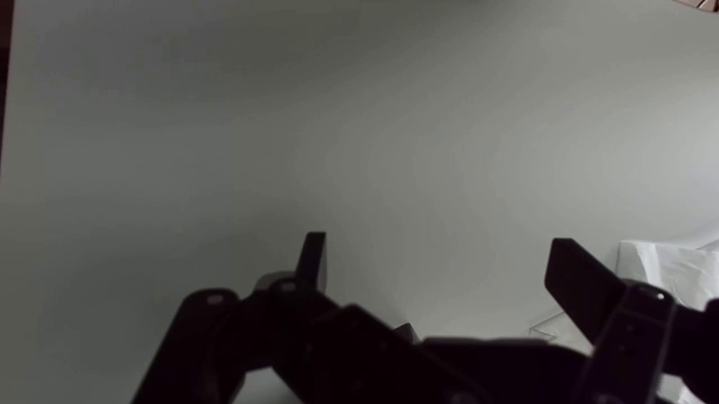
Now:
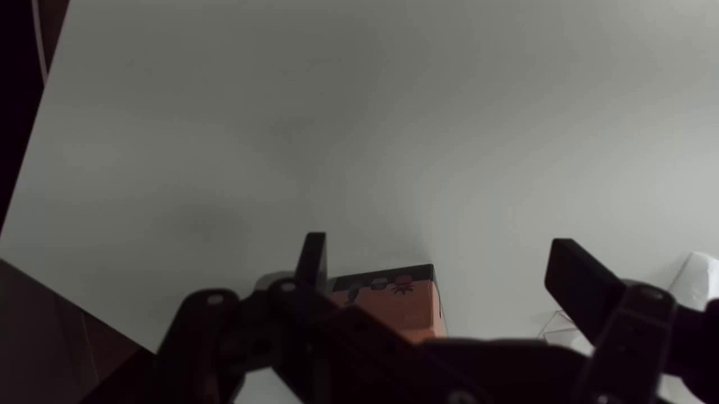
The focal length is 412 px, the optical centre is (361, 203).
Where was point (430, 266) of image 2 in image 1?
[408, 327]
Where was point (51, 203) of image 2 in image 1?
[25, 388]
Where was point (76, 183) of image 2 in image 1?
[46, 360]
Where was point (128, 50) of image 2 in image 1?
[68, 222]
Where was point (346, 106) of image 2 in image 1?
[287, 212]
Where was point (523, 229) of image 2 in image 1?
[477, 268]
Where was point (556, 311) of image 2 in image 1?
[531, 329]
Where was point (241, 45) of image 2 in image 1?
[175, 188]
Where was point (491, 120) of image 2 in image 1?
[416, 186]
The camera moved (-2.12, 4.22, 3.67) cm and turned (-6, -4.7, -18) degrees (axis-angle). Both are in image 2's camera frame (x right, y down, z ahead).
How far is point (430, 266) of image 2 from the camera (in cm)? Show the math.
Match in image 1: (408, 327)
Lens distortion: small
Corrected for the turn = (408, 327) rotated by (6, 4.7, 18) degrees = (407, 296)
Disparity in y = 296 - 266 = 30 px
Pixels from centre = 296 - 203 = 93 px
Depth = (focal length * move down - pixels from centre * move ahead) / disparity = (412 * 4.22 - 93 * 3.67) / 30 = (1738.64 - 341.31) / 30 = 1397.33 / 30 = 46.6 cm
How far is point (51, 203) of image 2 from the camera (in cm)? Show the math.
Match in image 1: (25, 388)
Lens distortion: small
Corrected for the turn = (25, 388) rotated by (6, 4.7, 18) degrees = (55, 233)
Disparity in y = 233 - 203 = 30 px
Pixels from centre = 233 - 203 = 30 px
Depth = (focal length * move down - pixels from centre * move ahead) / disparity = (412 * 4.22 - 30 * 3.67) / 30 = (1738.64 - 110.1) / 30 = 1628.54 / 30 = 54.3 cm
